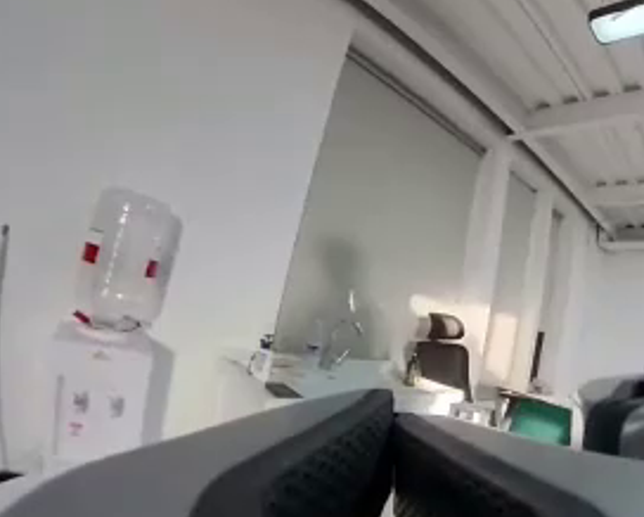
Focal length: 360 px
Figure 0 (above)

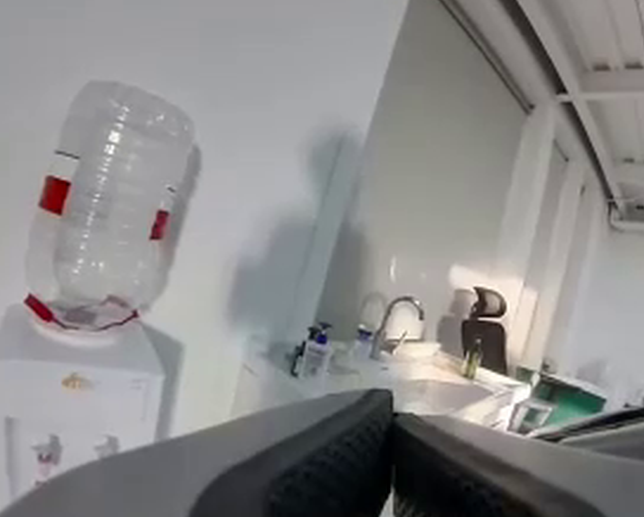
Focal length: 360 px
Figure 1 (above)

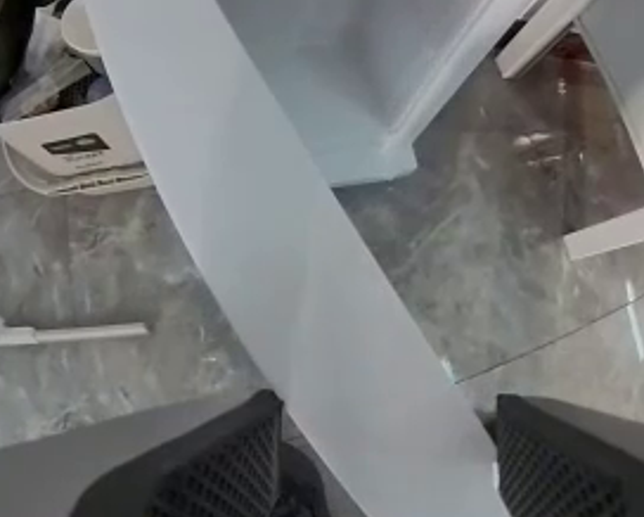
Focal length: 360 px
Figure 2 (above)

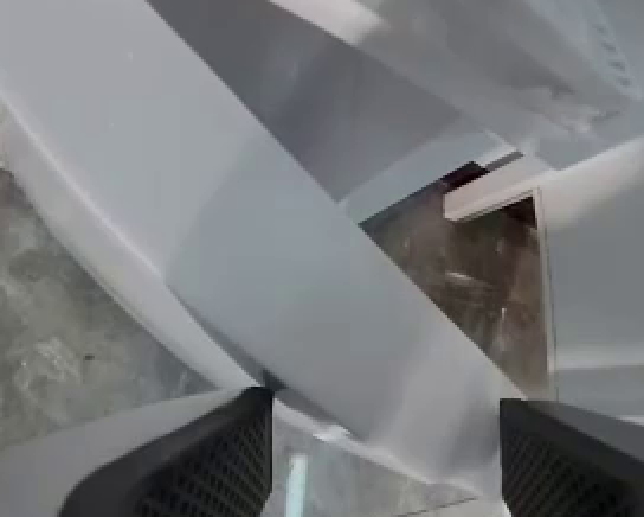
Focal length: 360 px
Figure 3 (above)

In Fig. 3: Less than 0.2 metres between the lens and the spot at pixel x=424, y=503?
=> No
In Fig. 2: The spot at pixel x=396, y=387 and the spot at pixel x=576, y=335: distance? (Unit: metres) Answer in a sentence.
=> I get 0.6 metres.
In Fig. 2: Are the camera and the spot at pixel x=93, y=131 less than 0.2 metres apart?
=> No
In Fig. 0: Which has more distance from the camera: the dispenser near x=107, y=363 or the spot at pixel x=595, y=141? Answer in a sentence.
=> It would be the spot at pixel x=595, y=141.
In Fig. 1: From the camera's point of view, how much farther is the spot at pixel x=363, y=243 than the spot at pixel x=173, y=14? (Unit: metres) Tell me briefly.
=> Around 0.8 metres, I think.
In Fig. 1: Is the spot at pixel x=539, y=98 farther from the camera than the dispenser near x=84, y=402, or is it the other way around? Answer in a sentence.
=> That would be the spot at pixel x=539, y=98.
